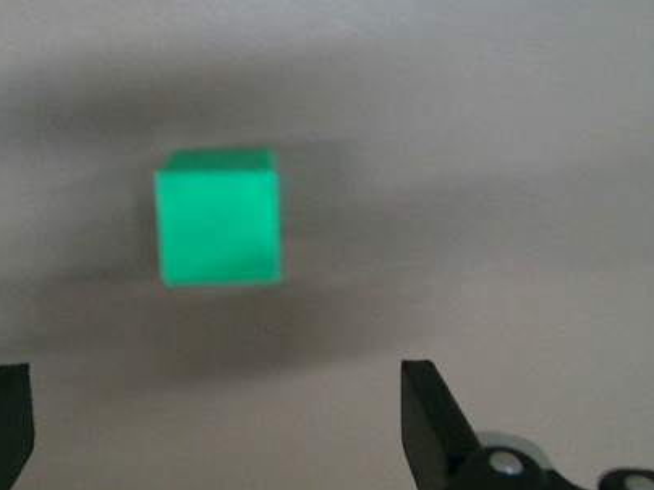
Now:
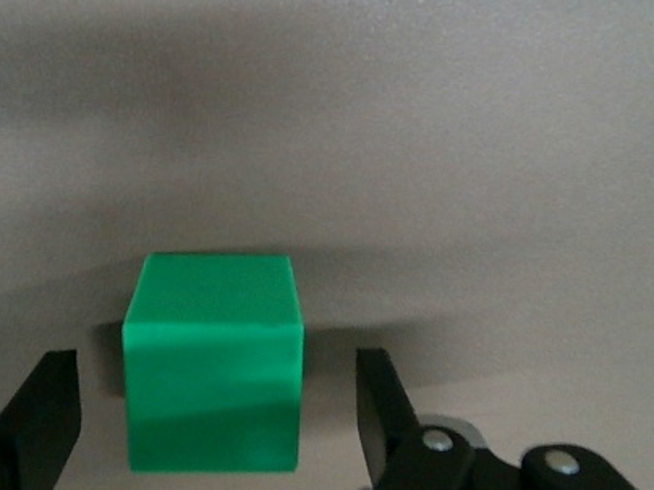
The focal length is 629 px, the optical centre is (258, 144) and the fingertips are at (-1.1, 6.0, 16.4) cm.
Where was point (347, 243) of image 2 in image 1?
[326, 138]
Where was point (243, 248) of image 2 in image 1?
[239, 144]
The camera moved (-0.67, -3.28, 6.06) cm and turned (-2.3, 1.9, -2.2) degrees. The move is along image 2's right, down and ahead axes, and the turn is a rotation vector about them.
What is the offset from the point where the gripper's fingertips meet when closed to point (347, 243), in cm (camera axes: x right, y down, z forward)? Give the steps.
In image 1: (326, 138)
Lens distortion: small
Without the rotation = (326, 138) rotated by (2.3, -1.9, 2.2) degrees = (306, 115)
Disparity in y = 115 - 243 = -128 px
Pixels from centre = 115 - 144 = -29 px
Depth = (focal length * move down - pixels from centre * move ahead) / disparity = (629 * (-3.28) - (-29) * 6.06) / (-128) = (-2063.12 - (-175.74)) / (-128) = -1887.38 / (-128) = 14.7 cm
Right of the camera = (x - centre x) * depth / focal length = (347 - 258) * 14.7 / 629 = 2.1 cm
Down from the camera = (y - centre y) * depth / focal length = (243 - 144) * 14.7 / 629 = 2.3 cm
Offset = (right, down, depth) - fingertips = (2.1, 2.3, 14.7) - (-1.1, 6.0, 16.4) = (3.2, -3.7, -1.7) cm
Between the fingers? no
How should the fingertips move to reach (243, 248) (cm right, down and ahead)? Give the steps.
In image 1: (239, 144)
Lens distortion: small
Without the rotation = (239, 144) rotated by (2.3, -1.9, 2.2) degrees = (219, 118)
Disparity in y = 118 - 248 = -130 px
Pixels from centre = 118 - 144 = -26 px
Depth = (focal length * move down - pixels from centre * move ahead) / disparity = (629 * (-3.28) - (-26) * 6.06) / (-130) = (-2063.12 - (-157.56)) / (-130) = -1905.56 / (-130) = 14.7 cm
Right of the camera = (x - centre x) * depth / focal length = (243 - 258) * 14.7 / 629 = -0.4 cm
Down from the camera = (y - centre y) * depth / focal length = (248 - 144) * 14.7 / 629 = 2.4 cm
Offset = (right, down, depth) - fingertips = (-0.4, 2.4, 14.7) - (-1.1, 6.0, 16.4) = (0.7, -3.6, -1.7) cm
Between the fingers? no
